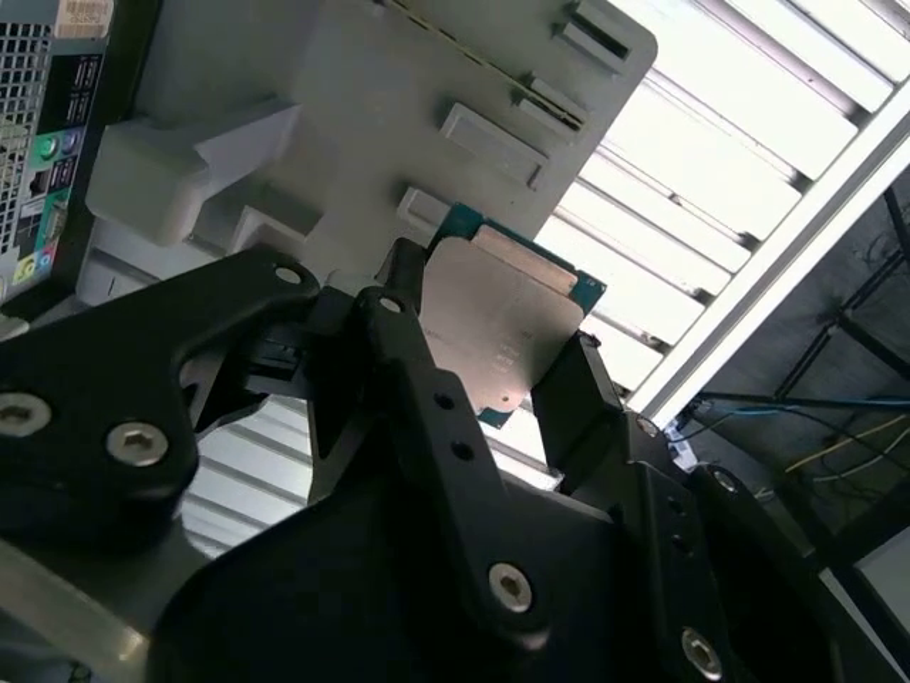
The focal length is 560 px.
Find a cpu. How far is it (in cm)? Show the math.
Location: (505, 322)
Edge pixels: (426, 266), (553, 359)
Size in the image = sqrt((553 - 426)^2 + (359 - 266)^2) = 157 px
Real size: about 4.2 cm
Distance = focal length * real size / size in the image = 560 * 4.2 / 157 = 15.0 cm
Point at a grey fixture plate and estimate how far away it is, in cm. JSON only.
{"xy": [356, 86], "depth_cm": 27.9}
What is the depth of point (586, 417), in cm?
12.9
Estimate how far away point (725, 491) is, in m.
0.107
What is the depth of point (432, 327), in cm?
14.3
